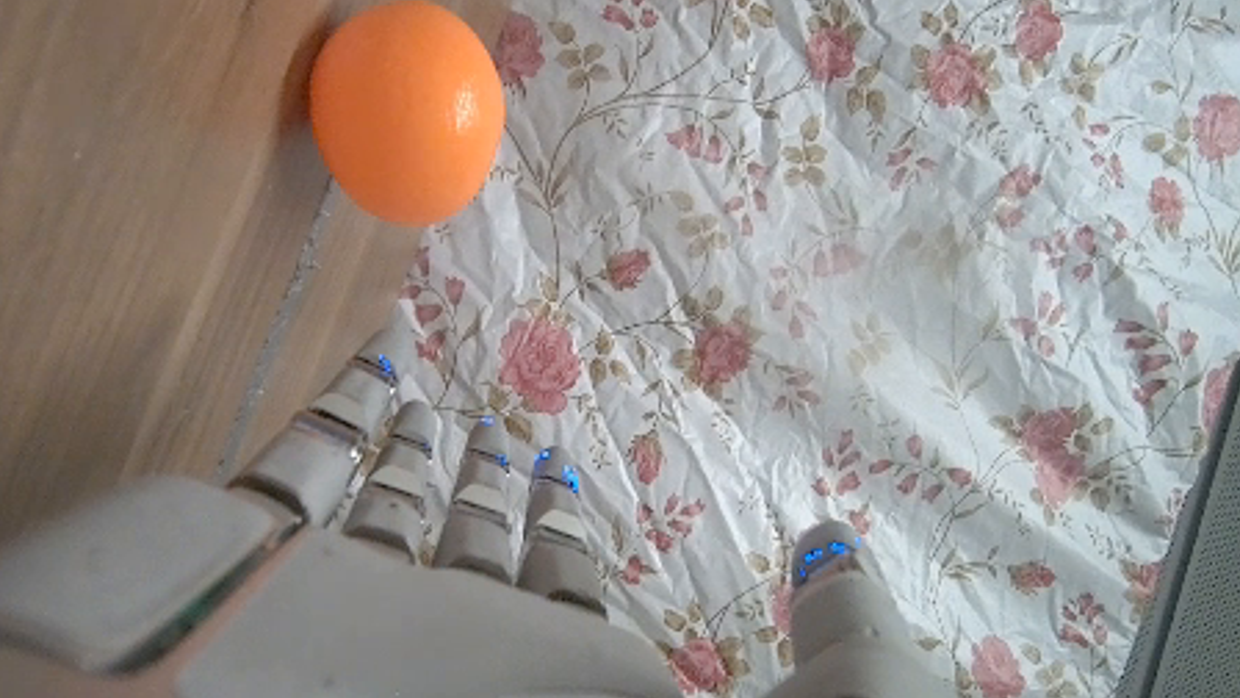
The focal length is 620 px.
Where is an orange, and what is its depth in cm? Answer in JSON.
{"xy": [411, 106], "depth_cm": 21.8}
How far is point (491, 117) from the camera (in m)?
0.239
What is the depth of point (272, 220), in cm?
24.6
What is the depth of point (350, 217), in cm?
33.8
